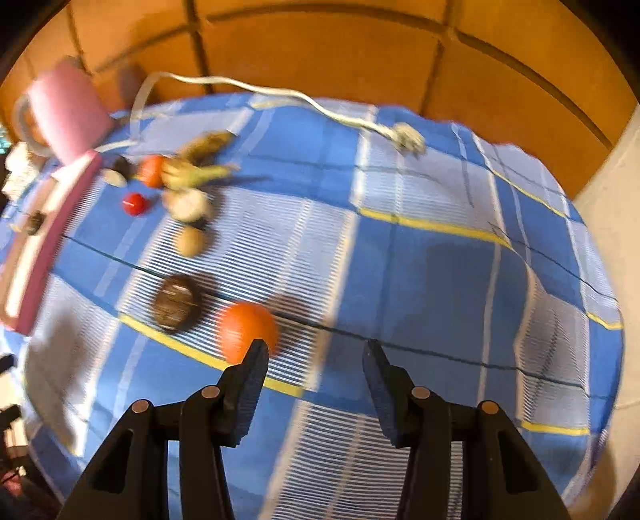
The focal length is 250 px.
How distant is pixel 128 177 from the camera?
0.232 m

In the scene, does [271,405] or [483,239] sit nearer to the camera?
[271,405]

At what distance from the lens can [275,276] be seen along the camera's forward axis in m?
0.185

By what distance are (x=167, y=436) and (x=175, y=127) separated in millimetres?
397

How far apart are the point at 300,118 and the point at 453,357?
30.0 centimetres

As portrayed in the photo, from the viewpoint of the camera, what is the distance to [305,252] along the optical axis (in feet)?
0.636

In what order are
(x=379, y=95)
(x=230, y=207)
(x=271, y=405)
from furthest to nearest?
(x=379, y=95) > (x=230, y=207) > (x=271, y=405)

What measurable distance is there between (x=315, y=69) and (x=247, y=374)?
40.6cm

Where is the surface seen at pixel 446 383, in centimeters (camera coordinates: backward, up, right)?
(-15.0, -7.6, 9.6)

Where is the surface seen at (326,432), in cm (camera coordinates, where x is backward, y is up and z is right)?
(-13.7, -9.9, 0.8)

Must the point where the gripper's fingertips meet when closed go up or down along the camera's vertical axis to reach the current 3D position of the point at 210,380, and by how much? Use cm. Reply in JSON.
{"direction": "down", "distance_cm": 3.4}

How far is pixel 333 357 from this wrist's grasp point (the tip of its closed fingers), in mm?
37

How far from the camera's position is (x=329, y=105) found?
0.963ft

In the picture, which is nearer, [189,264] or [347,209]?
[189,264]

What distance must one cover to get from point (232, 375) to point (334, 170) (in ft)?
0.693

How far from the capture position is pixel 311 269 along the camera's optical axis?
18.8cm

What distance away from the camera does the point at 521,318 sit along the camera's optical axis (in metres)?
0.157

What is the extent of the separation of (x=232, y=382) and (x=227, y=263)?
0.127 metres

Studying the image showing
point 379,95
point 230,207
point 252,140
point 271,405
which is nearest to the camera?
point 271,405

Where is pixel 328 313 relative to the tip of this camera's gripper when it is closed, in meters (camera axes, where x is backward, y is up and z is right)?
(-0.044, 0.012, 0.009)

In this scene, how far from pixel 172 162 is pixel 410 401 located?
262 millimetres

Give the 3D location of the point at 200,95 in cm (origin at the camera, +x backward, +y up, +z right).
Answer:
(-33.7, 35.4, -21.9)

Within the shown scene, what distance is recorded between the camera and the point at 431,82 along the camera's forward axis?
0.801ft

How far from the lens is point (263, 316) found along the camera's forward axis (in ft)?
0.459

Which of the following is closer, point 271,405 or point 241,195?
point 271,405

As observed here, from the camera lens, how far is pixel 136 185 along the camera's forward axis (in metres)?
0.232

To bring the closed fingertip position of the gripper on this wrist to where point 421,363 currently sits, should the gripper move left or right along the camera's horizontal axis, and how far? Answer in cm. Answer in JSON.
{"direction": "right", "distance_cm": 7.6}
